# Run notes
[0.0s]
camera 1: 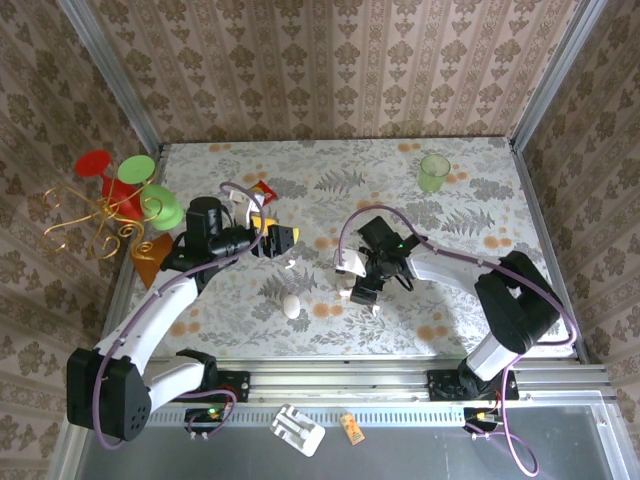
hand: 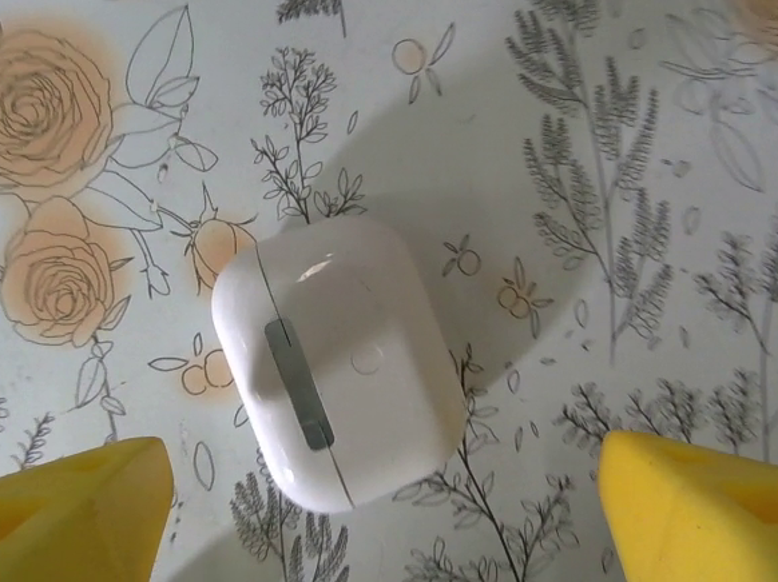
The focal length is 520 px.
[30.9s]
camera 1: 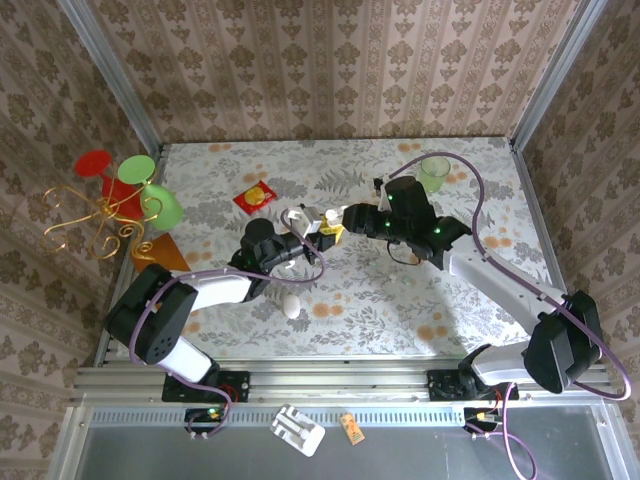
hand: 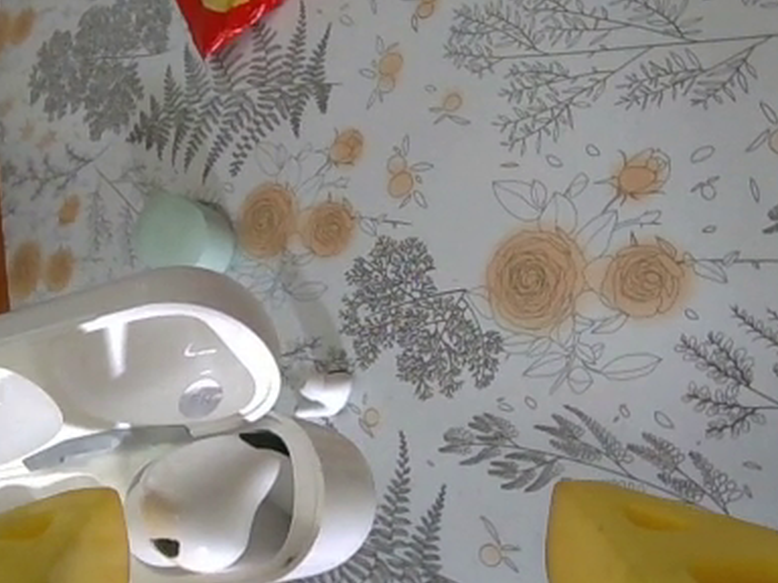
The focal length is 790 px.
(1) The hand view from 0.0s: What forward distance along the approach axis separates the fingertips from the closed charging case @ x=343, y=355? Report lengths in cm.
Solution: The closed charging case @ x=343, y=355 is 1.8 cm ahead.
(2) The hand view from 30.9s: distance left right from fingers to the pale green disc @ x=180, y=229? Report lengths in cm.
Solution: Something like 7.3 cm left.
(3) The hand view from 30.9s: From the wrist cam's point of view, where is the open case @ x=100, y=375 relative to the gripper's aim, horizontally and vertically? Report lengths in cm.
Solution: Just 3.0 cm left and 1.2 cm up.
